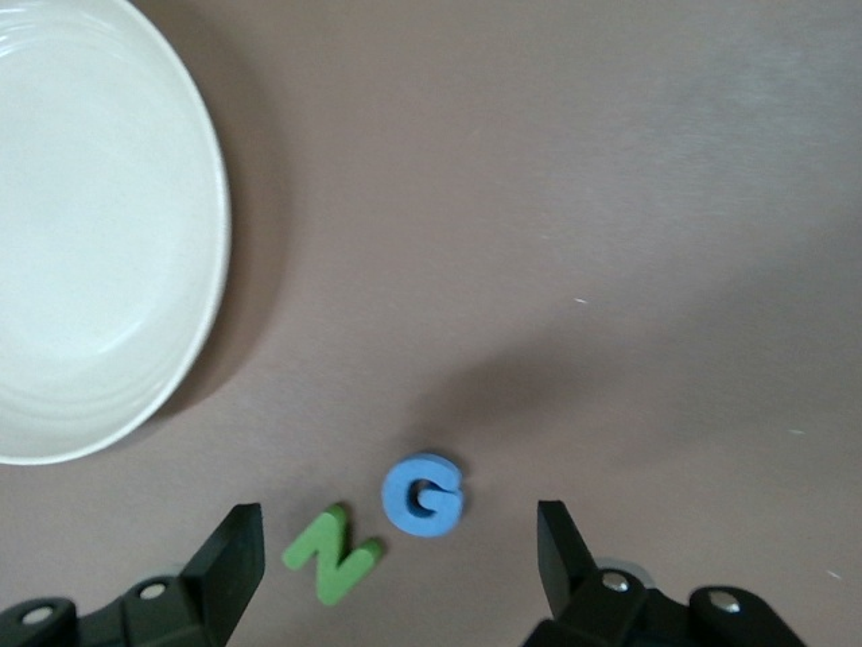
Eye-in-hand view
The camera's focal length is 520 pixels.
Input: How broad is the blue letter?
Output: about 3.2 centimetres
